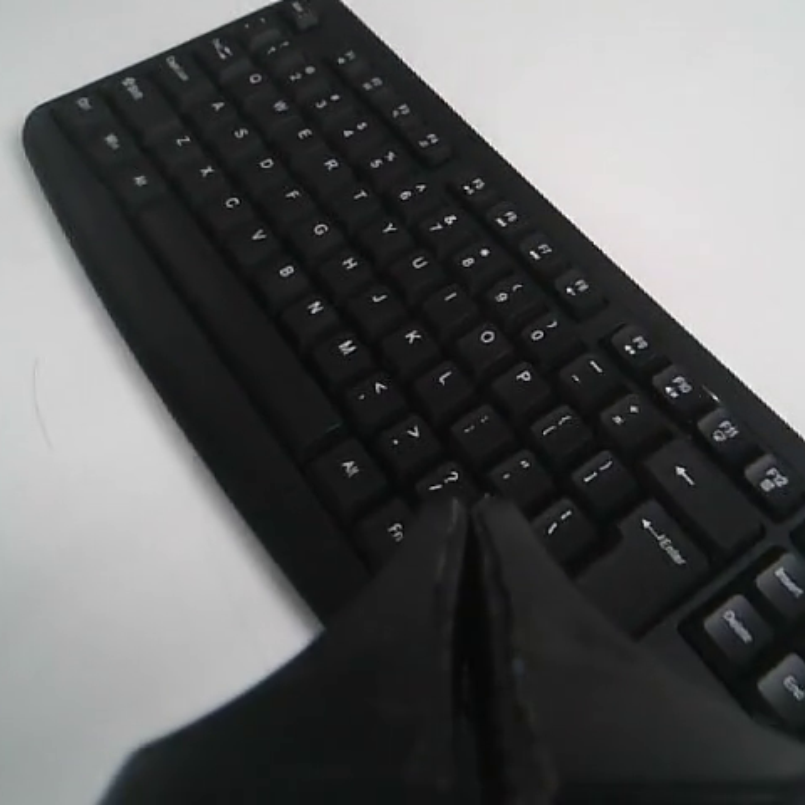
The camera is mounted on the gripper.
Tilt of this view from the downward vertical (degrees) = 30
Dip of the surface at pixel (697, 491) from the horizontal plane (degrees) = 4
